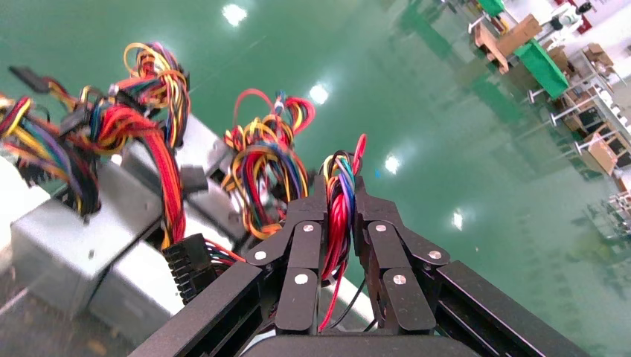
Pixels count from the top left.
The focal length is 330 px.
(1) Estimate the distance from the camera to the surface at <147, 100>. Give it in centimeters. Leave out the unit.
Solution: 31
(2) For the surface at <109, 126> and the surface at <263, 193>, whose distance to the camera is larger?
Solution: surface at <263, 193>
(3) Distance of the surface at <168, 309> from camera < 30 cm?
Solution: yes
(4) Need depth of the surface at <126, 158> from the camera. Give it in centimeters. Leave out the unit.
Solution: 28
(5) Based on this photo, what's the distance between the surface at <126, 158> and the surface at <263, 193>? Give it in centimeters. Leave out the unit.
Solution: 12
(6) Along the viewing direction, how far away is the surface at <144, 192>? Give it in centimeters. Leave out the unit.
Solution: 27
(7) How far from the camera would you say the surface at <3, 256> is? Give it in centimeters. Leave out the unit.
Solution: 31
(8) Can you estimate how far the surface at <168, 309> is from the surface at <147, 100>? Give it in centimeters. Leave out the unit.
Solution: 20
